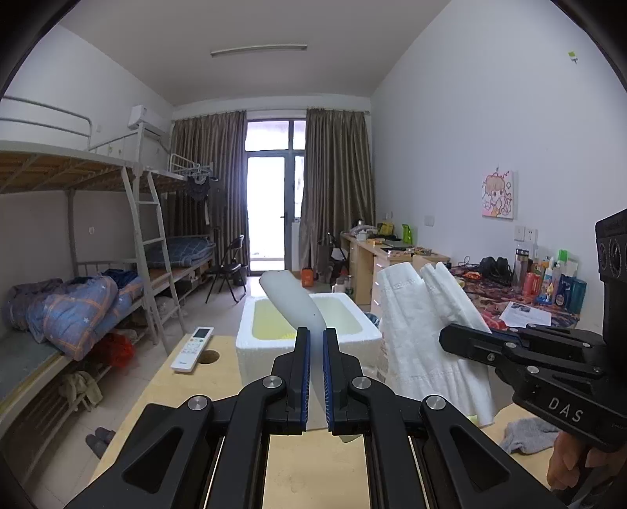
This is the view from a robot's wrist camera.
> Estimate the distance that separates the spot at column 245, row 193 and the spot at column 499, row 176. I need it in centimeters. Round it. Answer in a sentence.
They're about 328 centimeters apart.
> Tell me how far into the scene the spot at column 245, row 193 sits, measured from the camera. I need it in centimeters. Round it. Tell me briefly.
Somewhere near 343 centimeters.
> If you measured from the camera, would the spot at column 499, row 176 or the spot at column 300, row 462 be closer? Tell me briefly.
The spot at column 300, row 462, I think.
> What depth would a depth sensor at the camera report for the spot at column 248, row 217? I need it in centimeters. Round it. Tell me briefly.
Looks like 361 centimeters.
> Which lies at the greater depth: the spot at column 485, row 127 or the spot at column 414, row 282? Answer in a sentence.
That would be the spot at column 485, row 127.
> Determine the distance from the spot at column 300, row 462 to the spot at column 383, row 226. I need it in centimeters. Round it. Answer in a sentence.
It's about 286 centimeters.
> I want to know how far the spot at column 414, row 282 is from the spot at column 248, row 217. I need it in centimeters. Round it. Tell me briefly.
~372 centimeters
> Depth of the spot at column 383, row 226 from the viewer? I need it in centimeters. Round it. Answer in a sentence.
The depth is 285 centimeters.
